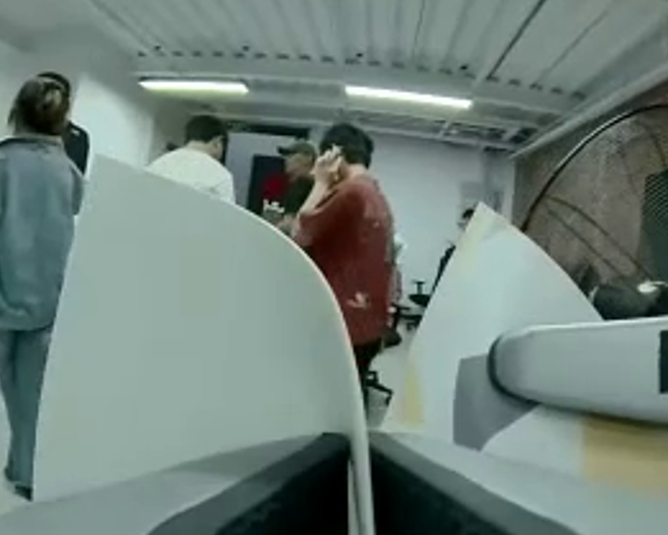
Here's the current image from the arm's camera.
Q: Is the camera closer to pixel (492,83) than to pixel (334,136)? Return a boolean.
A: False
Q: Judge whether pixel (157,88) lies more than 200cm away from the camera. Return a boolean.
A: True
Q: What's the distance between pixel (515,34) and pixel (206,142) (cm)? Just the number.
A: 255
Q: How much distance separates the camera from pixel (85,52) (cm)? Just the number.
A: 317
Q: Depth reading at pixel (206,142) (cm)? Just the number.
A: 177
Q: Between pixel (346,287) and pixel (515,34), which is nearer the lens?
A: pixel (346,287)
